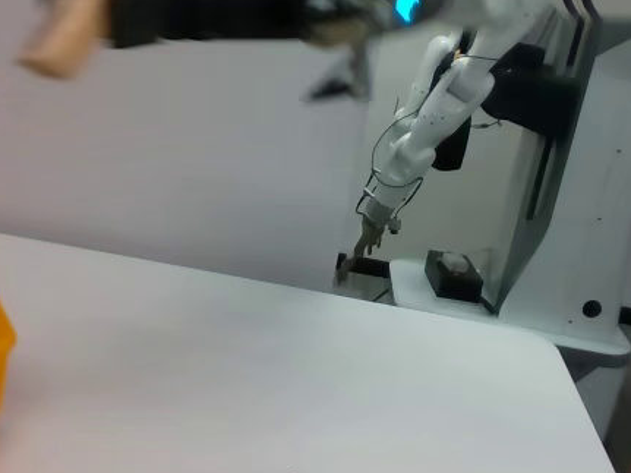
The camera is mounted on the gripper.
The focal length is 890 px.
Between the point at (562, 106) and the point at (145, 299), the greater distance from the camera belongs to the point at (562, 106).
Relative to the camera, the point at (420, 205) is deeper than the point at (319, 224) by 78.6 inches.
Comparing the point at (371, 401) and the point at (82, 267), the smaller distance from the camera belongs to the point at (371, 401).
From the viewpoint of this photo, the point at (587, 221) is 79.9 inches away.
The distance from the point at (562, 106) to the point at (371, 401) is 59.2 inches.
